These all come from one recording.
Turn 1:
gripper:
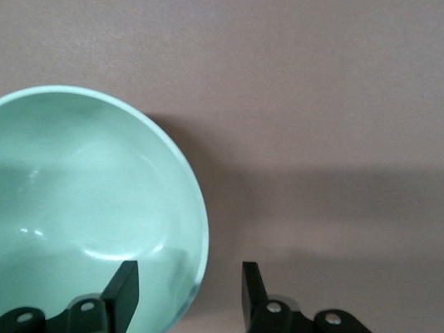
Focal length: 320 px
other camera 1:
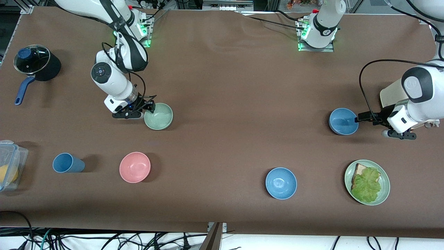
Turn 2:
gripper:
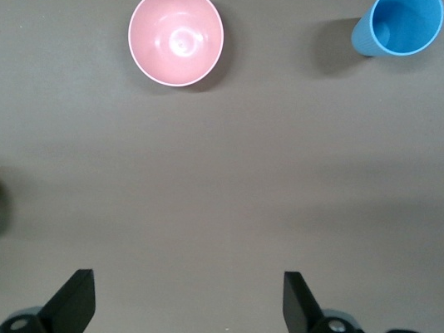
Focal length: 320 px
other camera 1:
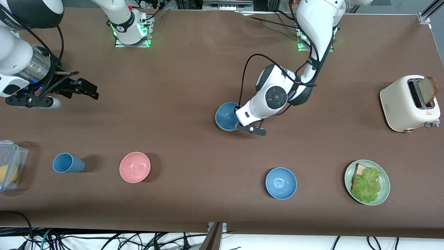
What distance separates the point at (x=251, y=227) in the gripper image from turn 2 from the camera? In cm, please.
Looks like 55.1 cm.
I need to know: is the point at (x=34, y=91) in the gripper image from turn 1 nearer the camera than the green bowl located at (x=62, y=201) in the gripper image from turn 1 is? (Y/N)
Y
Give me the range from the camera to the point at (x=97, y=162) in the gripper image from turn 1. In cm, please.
That's 18.2 cm.
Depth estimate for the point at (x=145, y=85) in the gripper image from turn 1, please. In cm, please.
The camera is 19.2 cm from the point at (x=145, y=85) in the gripper image from turn 1.
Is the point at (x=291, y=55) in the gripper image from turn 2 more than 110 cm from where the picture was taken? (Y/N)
N
